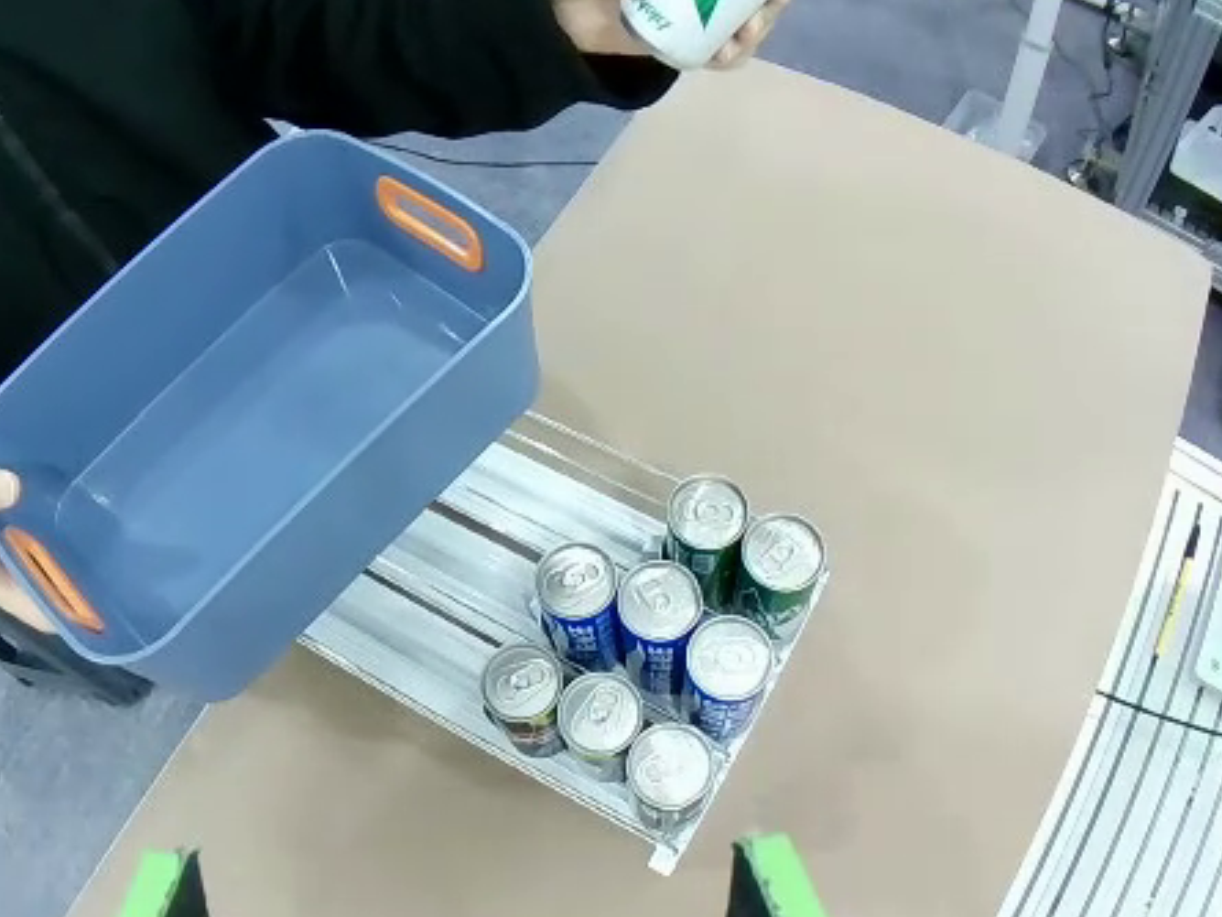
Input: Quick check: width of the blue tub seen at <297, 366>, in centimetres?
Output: 29.6 centimetres
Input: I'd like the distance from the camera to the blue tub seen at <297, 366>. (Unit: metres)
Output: 0.571 metres
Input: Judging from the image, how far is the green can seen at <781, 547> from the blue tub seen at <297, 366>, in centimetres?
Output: 31.0 centimetres
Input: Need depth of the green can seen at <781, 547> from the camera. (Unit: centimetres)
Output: 58.3 centimetres
